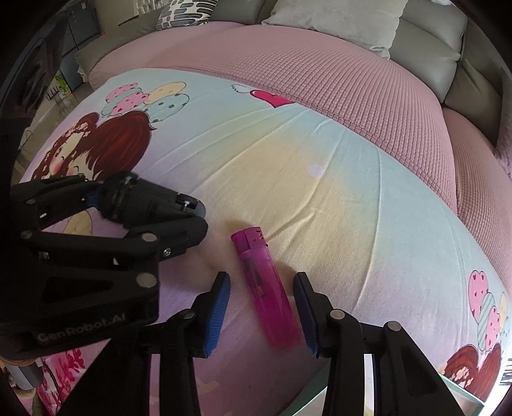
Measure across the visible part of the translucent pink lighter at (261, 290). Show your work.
Actual size ~ 2.0 cm
Opposite edges: (250, 294), (281, 283)
Size in the image = sqrt((281 - 250)**2 + (294 - 283)**2) = 33 px
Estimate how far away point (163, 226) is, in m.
0.092
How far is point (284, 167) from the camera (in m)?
0.149
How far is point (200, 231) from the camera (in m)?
0.117
